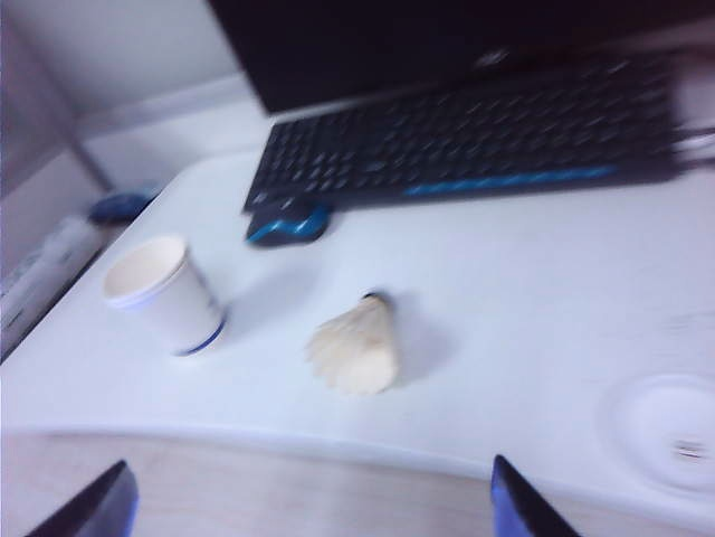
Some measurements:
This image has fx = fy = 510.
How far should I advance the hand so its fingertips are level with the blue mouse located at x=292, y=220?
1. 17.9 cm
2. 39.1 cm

2. 39.1 cm

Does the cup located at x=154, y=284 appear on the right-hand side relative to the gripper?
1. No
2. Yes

1. No

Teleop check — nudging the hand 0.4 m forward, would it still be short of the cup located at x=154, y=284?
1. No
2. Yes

1. No

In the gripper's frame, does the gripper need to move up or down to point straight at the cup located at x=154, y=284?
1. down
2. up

1. down

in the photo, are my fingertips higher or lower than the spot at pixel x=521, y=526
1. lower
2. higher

2. higher

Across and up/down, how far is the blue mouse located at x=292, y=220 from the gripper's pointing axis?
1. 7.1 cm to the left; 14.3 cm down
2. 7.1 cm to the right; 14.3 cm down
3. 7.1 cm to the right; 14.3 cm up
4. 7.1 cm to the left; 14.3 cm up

1. 7.1 cm to the left; 14.3 cm down

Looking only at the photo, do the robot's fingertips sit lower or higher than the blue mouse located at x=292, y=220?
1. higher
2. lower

2. lower

